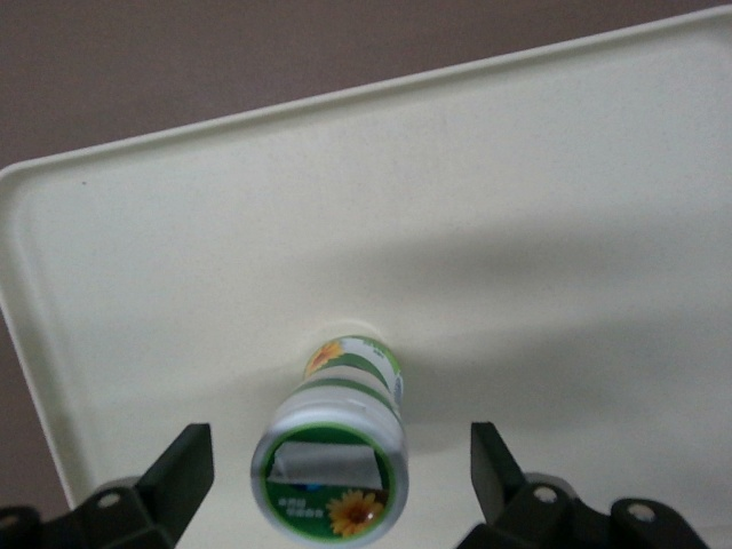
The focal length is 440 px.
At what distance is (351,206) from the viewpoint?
214 millimetres

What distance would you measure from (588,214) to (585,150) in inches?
1.17

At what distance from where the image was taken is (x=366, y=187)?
21.2 cm

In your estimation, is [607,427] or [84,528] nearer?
[84,528]

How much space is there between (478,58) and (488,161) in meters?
0.047

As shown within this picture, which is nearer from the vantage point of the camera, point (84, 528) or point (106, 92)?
point (84, 528)

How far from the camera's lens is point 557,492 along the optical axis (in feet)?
0.310

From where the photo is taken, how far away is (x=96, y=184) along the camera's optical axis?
221 millimetres

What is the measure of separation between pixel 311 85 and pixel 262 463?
0.164 metres

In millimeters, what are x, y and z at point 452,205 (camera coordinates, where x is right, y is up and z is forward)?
(39, 33, 211)

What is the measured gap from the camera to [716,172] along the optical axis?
0.201 m

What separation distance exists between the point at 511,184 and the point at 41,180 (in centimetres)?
23.4

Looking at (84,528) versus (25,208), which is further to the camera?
(25,208)

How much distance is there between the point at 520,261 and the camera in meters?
0.214

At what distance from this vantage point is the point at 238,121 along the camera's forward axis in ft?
0.676

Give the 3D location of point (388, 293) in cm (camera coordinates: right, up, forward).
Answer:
(0.8, -0.9, 22.1)

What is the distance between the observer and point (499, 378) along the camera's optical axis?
0.738ft

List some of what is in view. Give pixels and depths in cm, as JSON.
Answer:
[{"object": "tray", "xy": [548, 206], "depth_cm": 20.8}]
